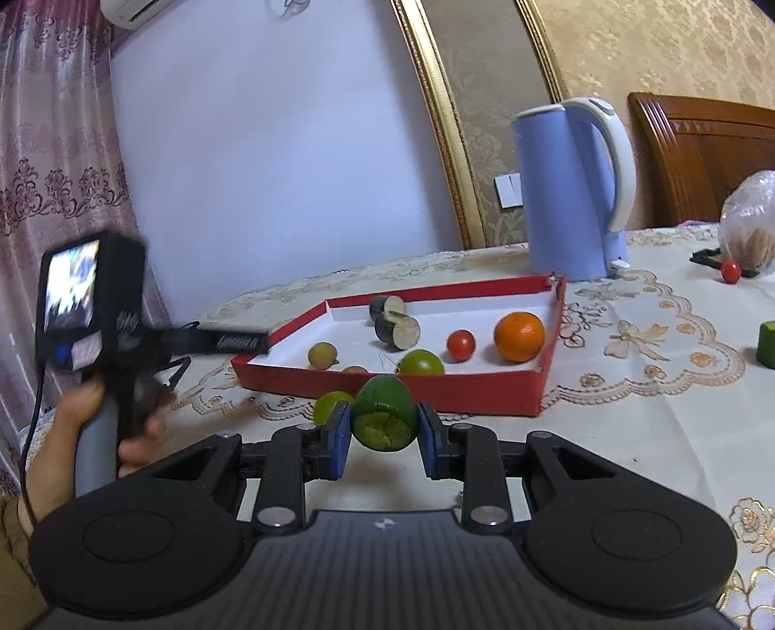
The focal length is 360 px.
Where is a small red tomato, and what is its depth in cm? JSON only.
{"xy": [461, 344], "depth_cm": 30.5}
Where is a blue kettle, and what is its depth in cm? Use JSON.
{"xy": [577, 195], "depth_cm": 38.4}
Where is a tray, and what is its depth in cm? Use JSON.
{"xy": [485, 384], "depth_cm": 22.2}
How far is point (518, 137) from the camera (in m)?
0.419
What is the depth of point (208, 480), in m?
0.065
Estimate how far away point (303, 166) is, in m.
1.080
